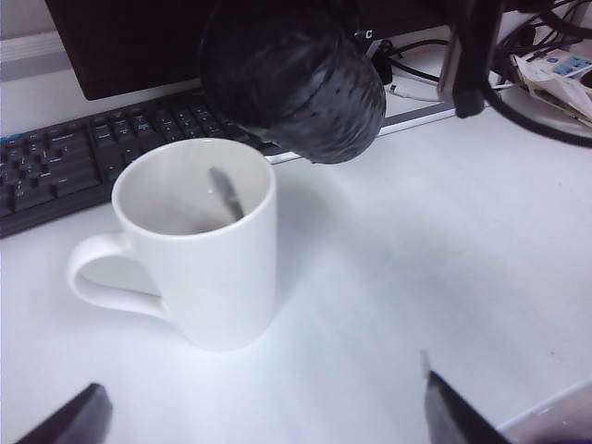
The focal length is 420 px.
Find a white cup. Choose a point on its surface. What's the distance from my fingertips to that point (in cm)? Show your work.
Where the fingertips would meet: pixel (262, 391), depth ≈ 9.5 cm
White cup: pixel (208, 261), depth ≈ 21.1 cm
Forward = object depth - fingertip depth = 21.1 - 9.5 = 11.6 cm
Right of the fingertips ≈ -3.9 cm
Down from the fingertips ≈ -1.9 cm
Distance = √(forward² + right² + down²) = √(11.6² + (-3.9)² + (-1.9)²) = 12.4 cm
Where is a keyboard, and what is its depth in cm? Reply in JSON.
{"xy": [60, 170], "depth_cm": 38.8}
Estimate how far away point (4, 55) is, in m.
0.40
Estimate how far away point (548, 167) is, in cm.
42.6
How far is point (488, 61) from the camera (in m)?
0.16
